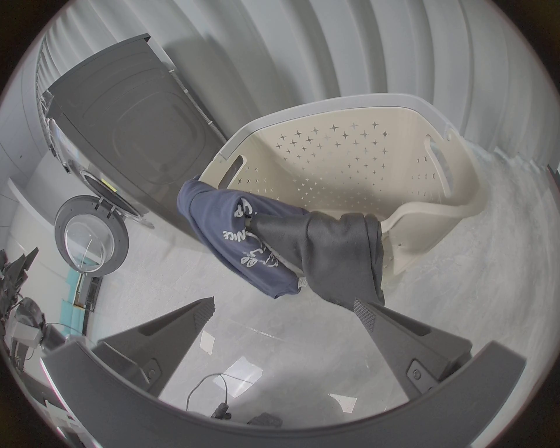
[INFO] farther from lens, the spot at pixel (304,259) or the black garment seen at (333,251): The spot at pixel (304,259).
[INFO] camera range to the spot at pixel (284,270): 25.9 cm.
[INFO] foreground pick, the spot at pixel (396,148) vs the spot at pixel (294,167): The spot at pixel (396,148).
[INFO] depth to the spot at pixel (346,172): 35.4 cm.
